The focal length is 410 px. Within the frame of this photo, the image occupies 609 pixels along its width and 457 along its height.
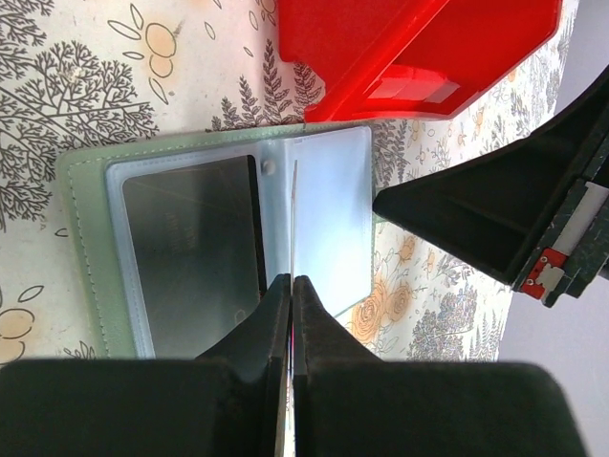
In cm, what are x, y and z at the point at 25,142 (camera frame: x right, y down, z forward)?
(-7.5, -2.3, 10.8)

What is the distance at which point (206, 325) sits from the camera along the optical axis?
0.15 m

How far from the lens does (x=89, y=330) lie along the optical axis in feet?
0.42

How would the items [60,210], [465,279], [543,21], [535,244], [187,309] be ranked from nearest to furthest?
[60,210] < [187,309] < [535,244] < [543,21] < [465,279]

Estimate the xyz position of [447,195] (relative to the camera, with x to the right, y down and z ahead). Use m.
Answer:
(0.070, -0.016, 0.201)

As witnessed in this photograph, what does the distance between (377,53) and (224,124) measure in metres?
0.06

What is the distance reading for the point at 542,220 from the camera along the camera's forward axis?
16.9cm

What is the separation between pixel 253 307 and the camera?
0.555 feet

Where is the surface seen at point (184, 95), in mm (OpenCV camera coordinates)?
(-42, -46, 141)

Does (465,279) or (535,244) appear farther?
(465,279)

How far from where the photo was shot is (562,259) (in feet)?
0.52

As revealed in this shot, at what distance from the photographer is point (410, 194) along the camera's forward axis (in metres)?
0.21

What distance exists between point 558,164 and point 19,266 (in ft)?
0.66

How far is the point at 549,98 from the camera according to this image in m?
0.52

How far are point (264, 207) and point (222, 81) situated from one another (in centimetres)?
5.0

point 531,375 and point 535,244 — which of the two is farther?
point 535,244

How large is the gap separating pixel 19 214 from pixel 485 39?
0.696 feet

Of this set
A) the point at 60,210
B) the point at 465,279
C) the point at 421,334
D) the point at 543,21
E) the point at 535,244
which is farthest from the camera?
the point at 465,279

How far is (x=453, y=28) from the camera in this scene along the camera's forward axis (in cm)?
20.9

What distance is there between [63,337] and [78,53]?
0.08 meters

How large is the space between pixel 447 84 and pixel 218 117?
115 millimetres

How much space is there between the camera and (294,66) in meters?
0.18

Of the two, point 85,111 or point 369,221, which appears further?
point 369,221
